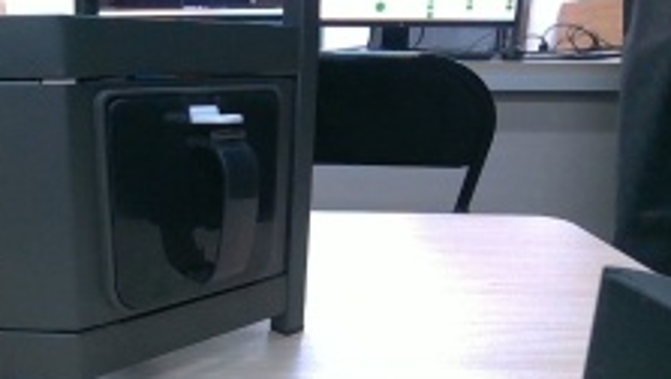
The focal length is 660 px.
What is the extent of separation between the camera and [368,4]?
186.8cm

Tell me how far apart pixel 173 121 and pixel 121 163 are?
0.021 metres

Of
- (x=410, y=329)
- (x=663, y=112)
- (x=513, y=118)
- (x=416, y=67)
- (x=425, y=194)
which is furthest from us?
(x=513, y=118)

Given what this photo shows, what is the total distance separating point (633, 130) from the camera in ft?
4.483

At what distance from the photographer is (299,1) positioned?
0.734 feet

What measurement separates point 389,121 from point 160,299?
81.1 centimetres

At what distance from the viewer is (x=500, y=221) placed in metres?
0.446

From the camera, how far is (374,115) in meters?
0.990

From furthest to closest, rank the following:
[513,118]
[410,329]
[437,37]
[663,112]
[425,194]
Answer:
[437,37], [513,118], [663,112], [425,194], [410,329]

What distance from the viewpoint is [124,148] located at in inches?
6.89

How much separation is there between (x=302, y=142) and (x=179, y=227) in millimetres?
59

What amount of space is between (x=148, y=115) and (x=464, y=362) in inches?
5.51

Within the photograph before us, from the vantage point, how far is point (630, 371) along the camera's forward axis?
9.3 centimetres

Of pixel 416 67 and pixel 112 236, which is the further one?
pixel 416 67

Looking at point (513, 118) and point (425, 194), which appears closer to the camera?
point (425, 194)

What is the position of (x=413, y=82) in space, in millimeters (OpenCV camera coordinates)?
(103, -146, 956)

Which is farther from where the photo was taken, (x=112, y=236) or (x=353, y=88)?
(x=353, y=88)

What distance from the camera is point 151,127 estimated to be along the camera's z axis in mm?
180

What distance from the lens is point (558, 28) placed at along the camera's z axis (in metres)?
1.988

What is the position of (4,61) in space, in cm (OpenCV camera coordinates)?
(-8.5, -3.4, 16.1)

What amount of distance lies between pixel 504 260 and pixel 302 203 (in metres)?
0.163

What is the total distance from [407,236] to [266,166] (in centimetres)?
19.6

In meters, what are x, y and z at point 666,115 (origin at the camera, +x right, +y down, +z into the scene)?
(0.595, -0.130, 1.322)
